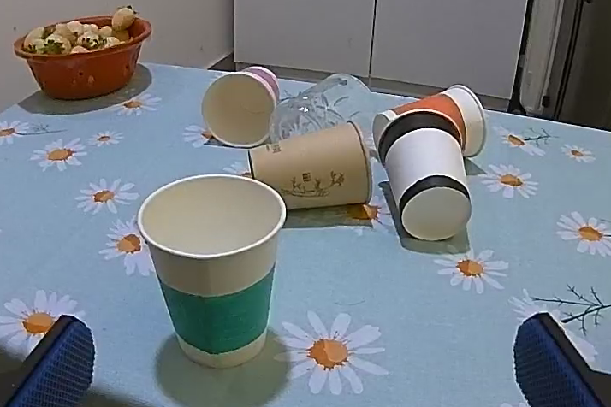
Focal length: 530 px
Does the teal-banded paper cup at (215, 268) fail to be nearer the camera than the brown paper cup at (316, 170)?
no

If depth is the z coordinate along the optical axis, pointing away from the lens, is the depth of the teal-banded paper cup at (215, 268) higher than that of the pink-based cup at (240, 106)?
no

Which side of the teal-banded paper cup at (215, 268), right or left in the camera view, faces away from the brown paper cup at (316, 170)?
left

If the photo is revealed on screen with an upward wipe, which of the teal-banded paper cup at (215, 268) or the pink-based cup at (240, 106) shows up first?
the teal-banded paper cup

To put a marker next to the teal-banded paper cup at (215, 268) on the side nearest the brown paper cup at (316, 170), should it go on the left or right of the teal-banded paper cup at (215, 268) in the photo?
right

